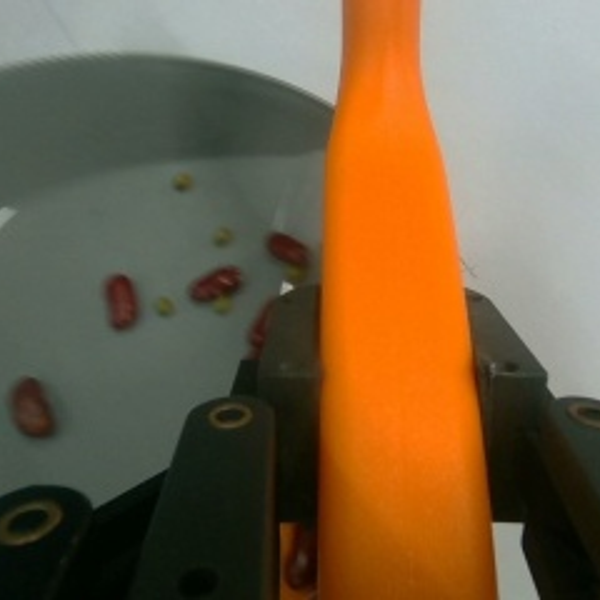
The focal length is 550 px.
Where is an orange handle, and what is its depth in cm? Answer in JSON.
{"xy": [406, 518], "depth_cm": 6.9}
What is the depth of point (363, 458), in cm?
7.4
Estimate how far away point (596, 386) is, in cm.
15.3
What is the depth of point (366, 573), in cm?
6.7
